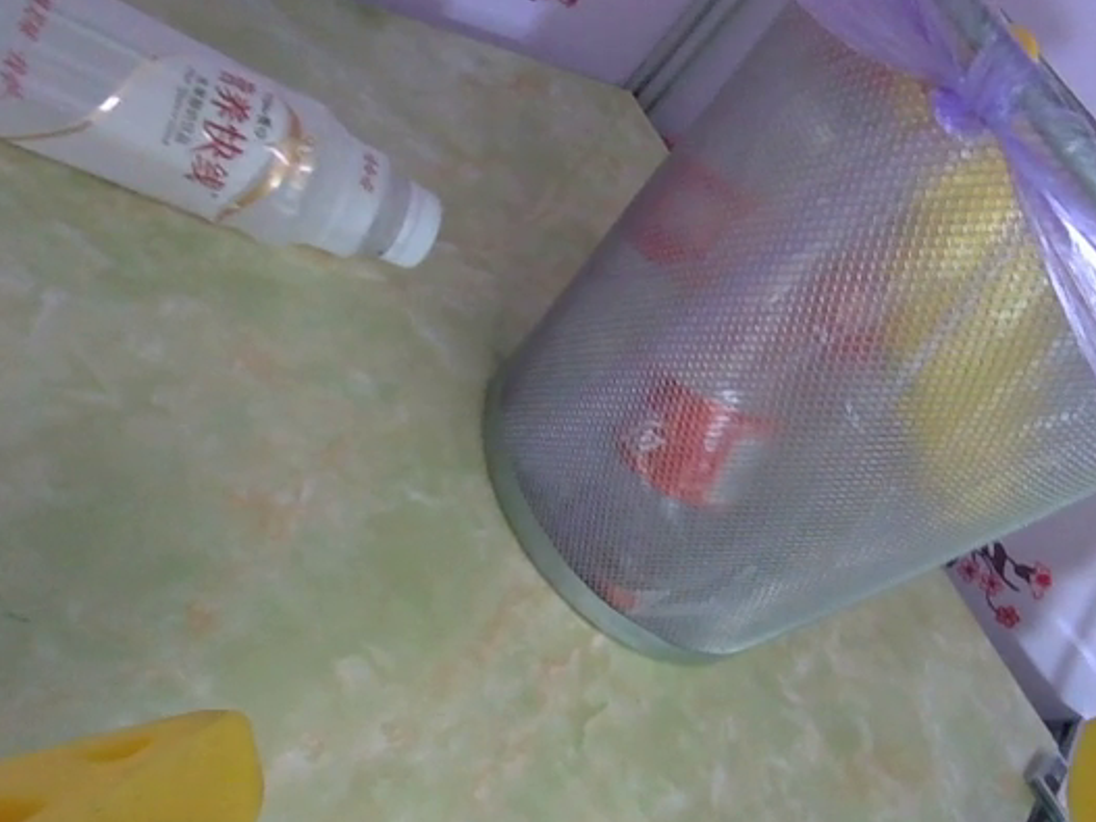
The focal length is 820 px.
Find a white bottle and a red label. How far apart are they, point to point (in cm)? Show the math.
White bottle: pixel (96, 86), depth ≈ 29.5 cm
Red label: pixel (687, 438), depth ≈ 32.2 cm
Gap in the image plane ≈ 25.1 cm
Depth gap = 32.2 − 29.5 = 2.7 cm
Distance = √(gap in the image plane² + depth gap²) = √(25.1² + 2.7²) = 25.2 cm
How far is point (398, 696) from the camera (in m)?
0.306
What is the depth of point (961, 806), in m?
0.514
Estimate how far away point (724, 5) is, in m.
0.775
